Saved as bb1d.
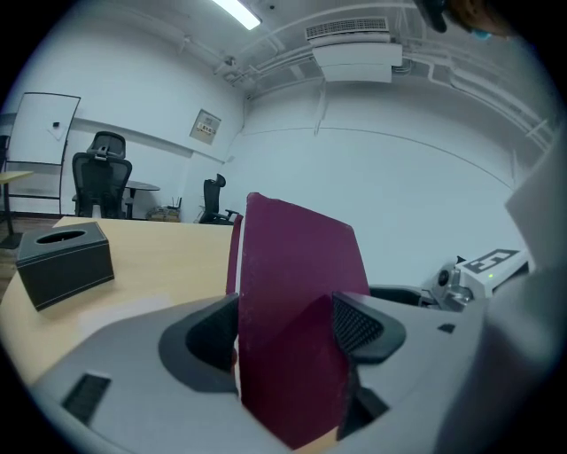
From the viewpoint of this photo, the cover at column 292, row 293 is 0.08 m away.
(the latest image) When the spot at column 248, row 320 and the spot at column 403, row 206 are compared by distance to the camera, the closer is the spot at column 248, row 320.
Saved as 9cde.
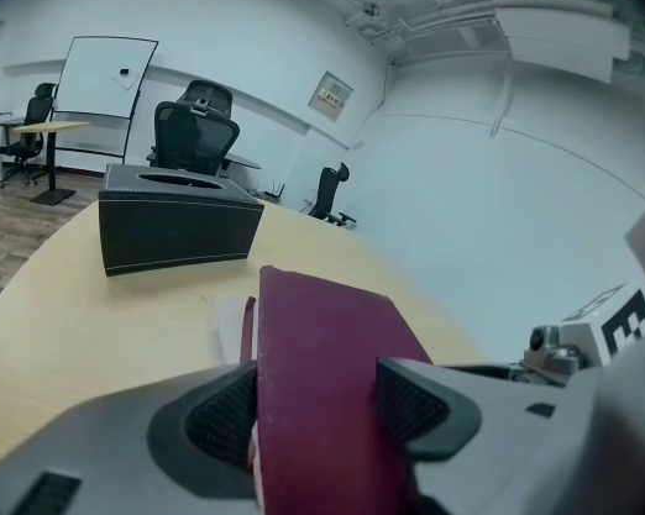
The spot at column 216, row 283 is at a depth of 0.22 m.
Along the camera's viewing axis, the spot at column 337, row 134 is 2.37 m out.
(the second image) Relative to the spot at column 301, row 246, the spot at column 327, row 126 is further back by 1.80 m.
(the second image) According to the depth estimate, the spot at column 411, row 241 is 1.65 m from the camera.
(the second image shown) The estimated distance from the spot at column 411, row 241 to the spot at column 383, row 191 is 0.71 m.
